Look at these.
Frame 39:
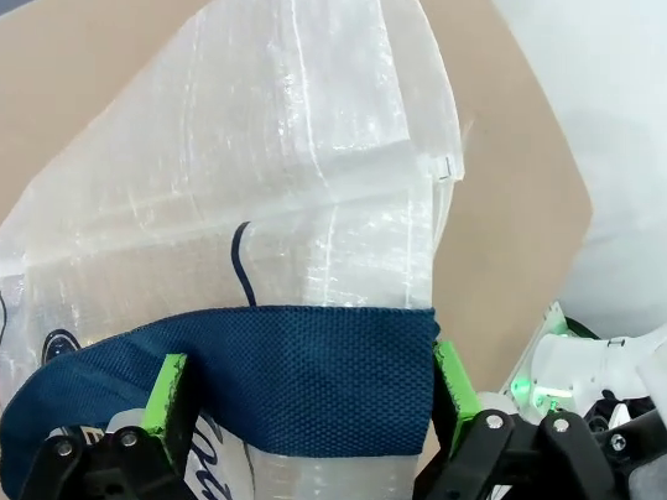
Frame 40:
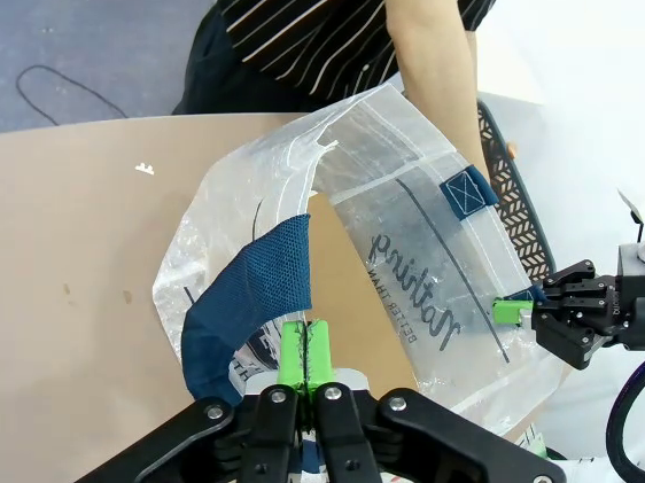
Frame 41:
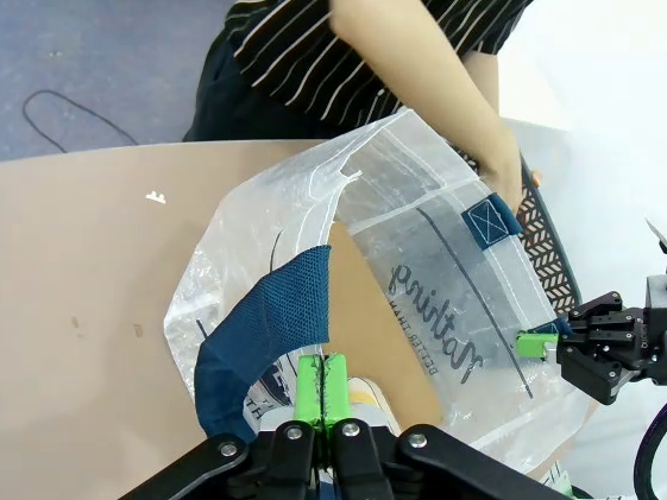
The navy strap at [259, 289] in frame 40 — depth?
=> Roughly 142 mm
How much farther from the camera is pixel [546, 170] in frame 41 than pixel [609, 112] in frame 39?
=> 320 mm
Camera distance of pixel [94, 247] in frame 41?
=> Roughly 367 mm
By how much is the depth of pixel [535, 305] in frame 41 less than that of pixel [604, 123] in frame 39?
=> 735 mm
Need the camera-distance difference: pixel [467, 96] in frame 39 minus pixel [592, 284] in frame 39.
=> Roughly -781 mm
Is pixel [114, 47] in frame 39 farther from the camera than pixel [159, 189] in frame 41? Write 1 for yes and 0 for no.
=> 0
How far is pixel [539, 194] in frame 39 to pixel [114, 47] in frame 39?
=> Roughly 575 mm
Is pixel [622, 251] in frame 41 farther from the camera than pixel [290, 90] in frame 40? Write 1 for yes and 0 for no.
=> 1
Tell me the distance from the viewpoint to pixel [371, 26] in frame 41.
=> Roughly 399 mm
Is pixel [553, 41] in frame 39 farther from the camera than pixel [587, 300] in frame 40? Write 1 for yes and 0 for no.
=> 1
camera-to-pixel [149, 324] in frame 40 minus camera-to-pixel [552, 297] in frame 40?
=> Roughly 74 mm
